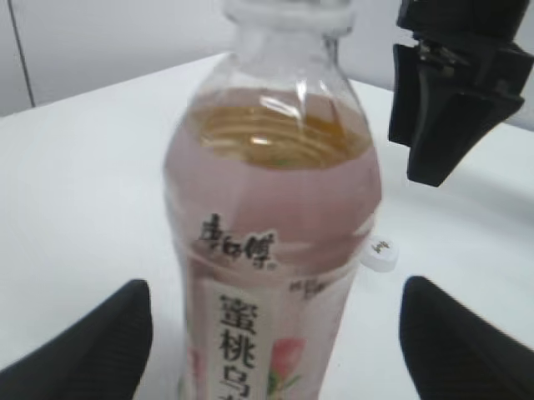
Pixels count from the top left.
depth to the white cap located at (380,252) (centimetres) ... 34
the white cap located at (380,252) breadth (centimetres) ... 3
